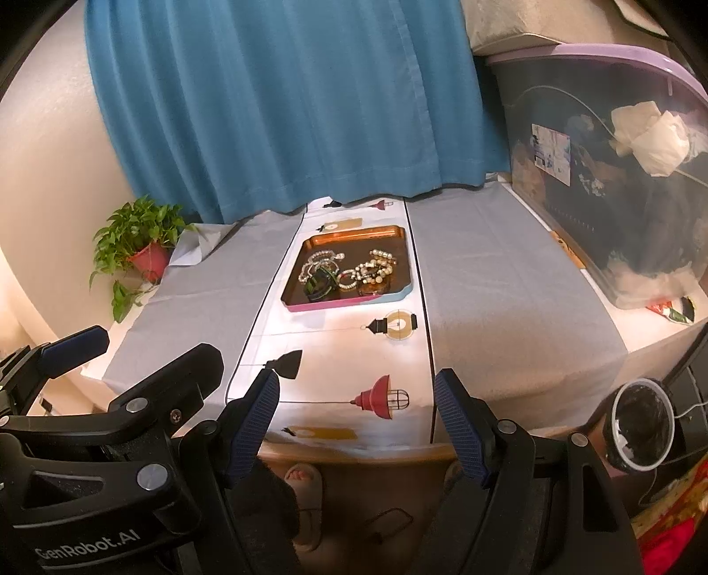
The z-distance from the camera to pixel (197, 115) is 58.9 centimetres.
From the lens, pixel (498, 446) is about 7.2 centimetres away.
Along the camera's viewing axis, pixel (347, 208) is 81.4 centimetres out.
Seen from the camera, pixel (402, 69) lies further off than pixel (542, 458) by about 42.4 centimetres.
Between pixel (206, 443) and pixel (344, 191), the one more in the foreground is pixel (206, 443).
The 3D distance between pixel (347, 208) and pixel (402, 69) comes to 45.7 centimetres.
